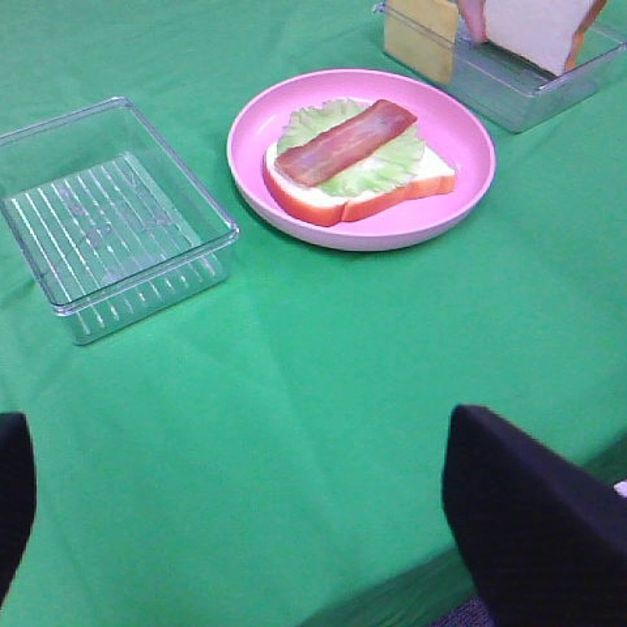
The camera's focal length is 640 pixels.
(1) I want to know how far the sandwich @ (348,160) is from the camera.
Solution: Roughly 51 cm from the viewpoint.
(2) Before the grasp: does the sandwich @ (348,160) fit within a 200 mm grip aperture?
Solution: Yes
